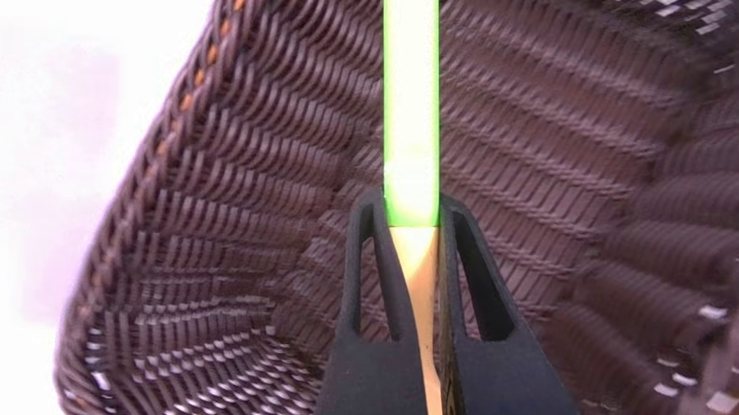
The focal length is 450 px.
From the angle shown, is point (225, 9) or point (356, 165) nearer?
point (225, 9)

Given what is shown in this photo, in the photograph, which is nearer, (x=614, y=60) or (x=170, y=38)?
(x=614, y=60)

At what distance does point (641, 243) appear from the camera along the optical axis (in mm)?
165

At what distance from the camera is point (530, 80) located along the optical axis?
0.214 meters

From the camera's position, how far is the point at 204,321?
23.0 centimetres

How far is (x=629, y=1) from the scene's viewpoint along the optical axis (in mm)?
190

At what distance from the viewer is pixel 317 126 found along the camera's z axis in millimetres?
217

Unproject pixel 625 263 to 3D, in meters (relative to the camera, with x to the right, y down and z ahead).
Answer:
(0.098, 0.022, 0.168)

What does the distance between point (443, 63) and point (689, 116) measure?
0.370 ft

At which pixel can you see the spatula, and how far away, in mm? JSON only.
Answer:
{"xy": [410, 104], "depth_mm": 115}

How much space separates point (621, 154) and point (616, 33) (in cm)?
5.5

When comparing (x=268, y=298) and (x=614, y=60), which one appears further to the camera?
(x=268, y=298)

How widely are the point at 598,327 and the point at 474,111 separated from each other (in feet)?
0.379

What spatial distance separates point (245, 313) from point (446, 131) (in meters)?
0.148

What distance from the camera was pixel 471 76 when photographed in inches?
8.89

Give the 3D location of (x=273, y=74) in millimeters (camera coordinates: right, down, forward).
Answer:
(-39, -54, 185)

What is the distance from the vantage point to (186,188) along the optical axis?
0.184 m

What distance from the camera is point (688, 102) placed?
18.5 cm
